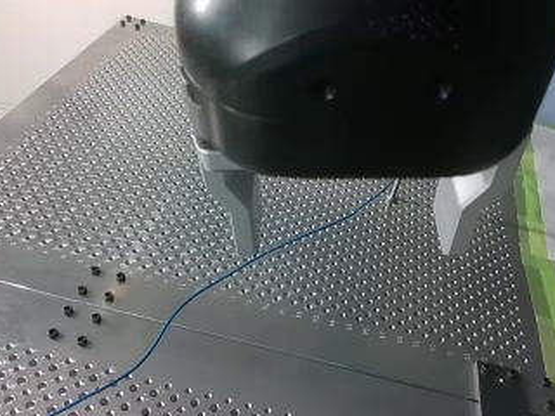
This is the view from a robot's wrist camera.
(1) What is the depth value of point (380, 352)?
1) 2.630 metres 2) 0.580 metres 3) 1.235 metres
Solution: 2) 0.580 metres
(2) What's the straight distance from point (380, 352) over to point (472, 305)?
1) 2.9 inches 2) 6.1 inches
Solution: 2) 6.1 inches
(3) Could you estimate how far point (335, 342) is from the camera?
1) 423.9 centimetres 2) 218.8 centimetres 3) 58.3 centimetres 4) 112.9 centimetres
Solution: 3) 58.3 centimetres
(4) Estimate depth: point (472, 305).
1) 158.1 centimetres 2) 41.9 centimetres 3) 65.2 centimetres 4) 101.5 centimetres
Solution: 3) 65.2 centimetres
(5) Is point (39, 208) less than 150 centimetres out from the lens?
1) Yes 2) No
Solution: 1) Yes
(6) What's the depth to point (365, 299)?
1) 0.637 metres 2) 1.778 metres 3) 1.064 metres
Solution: 1) 0.637 metres
